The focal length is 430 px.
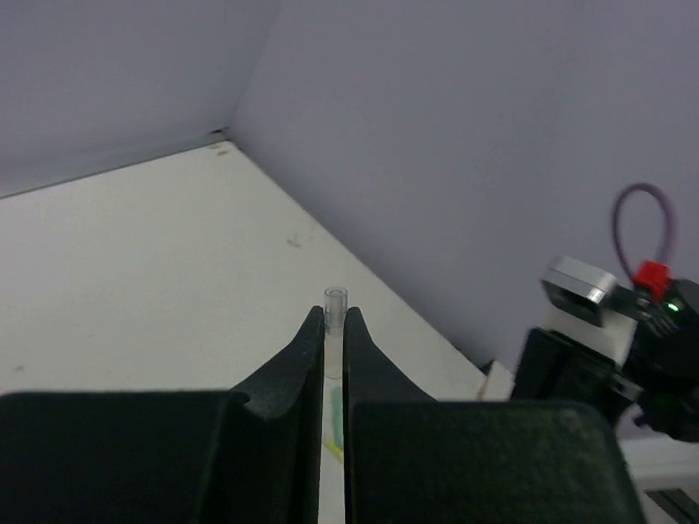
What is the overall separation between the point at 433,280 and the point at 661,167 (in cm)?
41.0

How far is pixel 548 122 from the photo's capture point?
2.130 ft

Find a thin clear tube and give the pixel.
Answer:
(335,296)

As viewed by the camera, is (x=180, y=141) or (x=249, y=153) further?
(x=249, y=153)

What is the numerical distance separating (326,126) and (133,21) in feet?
1.174

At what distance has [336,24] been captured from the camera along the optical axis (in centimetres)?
72.7

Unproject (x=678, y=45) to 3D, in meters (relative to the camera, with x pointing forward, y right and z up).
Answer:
(0.545, 0.417, 0.284)

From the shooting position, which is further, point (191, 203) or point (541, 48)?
point (191, 203)

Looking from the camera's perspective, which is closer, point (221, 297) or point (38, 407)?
point (38, 407)

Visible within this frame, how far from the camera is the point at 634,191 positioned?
636 mm

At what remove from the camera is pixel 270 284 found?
0.674 meters

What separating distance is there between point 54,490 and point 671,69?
73.9cm

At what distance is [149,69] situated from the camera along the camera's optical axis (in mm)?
616

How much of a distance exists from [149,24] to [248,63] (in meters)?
0.256

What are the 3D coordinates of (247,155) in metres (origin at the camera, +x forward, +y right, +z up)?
(0.915, -0.234, 0.236)

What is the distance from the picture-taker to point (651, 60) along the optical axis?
56.6 cm

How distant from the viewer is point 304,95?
2.643ft

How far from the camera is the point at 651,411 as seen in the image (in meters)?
0.359
